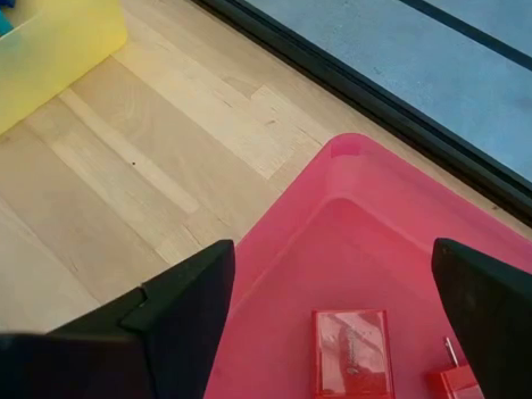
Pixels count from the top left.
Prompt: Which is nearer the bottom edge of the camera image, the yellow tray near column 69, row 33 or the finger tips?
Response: The finger tips.

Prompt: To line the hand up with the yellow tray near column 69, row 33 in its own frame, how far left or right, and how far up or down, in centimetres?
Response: 19.6 centimetres to the left / 7.3 centimetres up.

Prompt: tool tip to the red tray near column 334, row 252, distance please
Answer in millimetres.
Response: Roughly 157 millimetres.

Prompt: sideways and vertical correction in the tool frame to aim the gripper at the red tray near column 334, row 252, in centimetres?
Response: 1.1 centimetres to the right / 7.6 centimetres down.

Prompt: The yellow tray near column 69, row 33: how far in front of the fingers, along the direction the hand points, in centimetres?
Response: Roughly 21.9 centimetres.

